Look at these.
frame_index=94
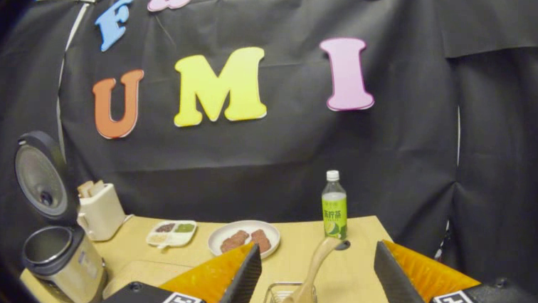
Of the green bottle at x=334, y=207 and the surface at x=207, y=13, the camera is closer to the green bottle at x=334, y=207.
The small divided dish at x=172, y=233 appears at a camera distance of 63 centimetres.
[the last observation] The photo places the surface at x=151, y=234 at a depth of 62 centimetres.
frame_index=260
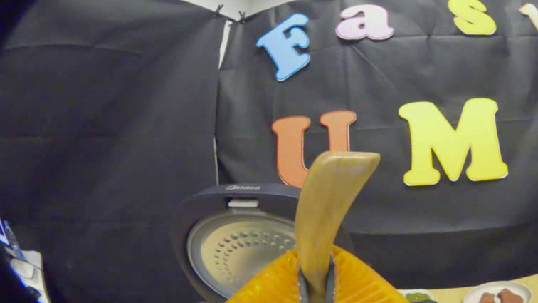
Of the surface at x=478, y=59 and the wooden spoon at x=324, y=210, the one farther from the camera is the surface at x=478, y=59.
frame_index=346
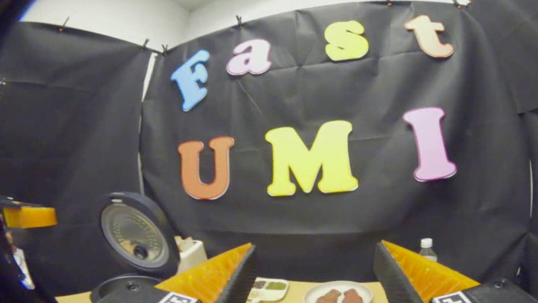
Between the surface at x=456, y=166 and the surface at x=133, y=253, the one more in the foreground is the surface at x=133, y=253.
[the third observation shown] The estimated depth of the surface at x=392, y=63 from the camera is 78 centimetres.
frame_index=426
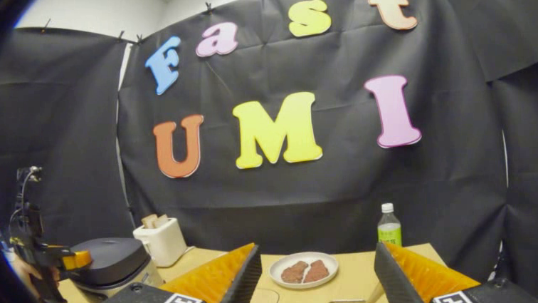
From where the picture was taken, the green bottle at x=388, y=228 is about 47 centimetres away.
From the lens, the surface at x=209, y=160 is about 96 centimetres away.
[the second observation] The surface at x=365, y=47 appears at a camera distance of 73 centimetres.
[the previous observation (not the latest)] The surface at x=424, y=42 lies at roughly 72 centimetres from the camera.
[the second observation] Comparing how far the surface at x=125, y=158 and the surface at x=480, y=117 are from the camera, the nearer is the surface at x=480, y=117.
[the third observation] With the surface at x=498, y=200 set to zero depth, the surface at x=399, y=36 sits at 28 centimetres.
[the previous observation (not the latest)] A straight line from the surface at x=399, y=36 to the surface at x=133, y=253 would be 132 centimetres long.
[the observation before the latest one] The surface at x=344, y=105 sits 85 centimetres from the camera.
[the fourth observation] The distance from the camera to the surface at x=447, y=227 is 61 centimetres.
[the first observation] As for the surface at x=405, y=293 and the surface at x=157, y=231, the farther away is the surface at x=157, y=231.
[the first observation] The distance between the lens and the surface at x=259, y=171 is 79 centimetres.
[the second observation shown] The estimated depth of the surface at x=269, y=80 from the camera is 90 centimetres.
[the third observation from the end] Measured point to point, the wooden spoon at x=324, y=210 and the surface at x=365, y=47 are 86 centimetres apart.
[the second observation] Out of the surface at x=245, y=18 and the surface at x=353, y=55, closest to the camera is the surface at x=353, y=55.
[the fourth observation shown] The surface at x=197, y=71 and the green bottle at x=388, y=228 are 109 centimetres apart.
